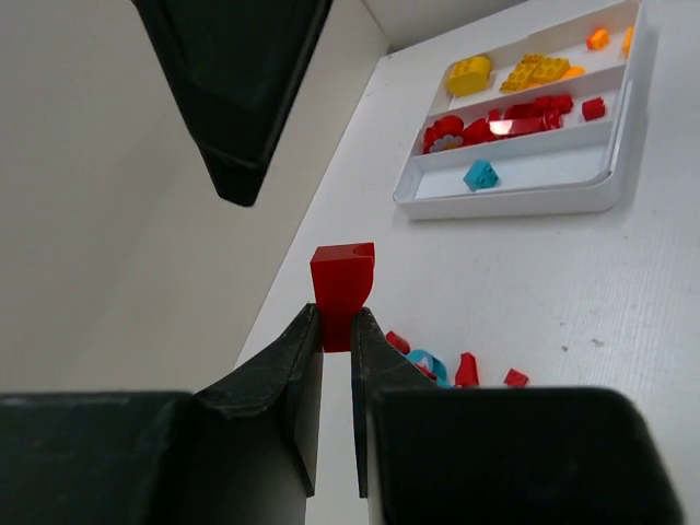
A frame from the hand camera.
**Question:** Tell me whether pixel (377, 252) is closer to the camera than pixel (263, 473).
**Answer:** No

**Question:** Say whether pixel (289, 436) sits closer to the lens than pixel (469, 372) does.
**Answer:** Yes

**Question:** Tell me if pixel (400, 43) is nearer to the camera than 1600 mm.
**Answer:** Yes

**Question:** What's the distance to pixel (415, 311) from the camera position in mm?
**Answer:** 521

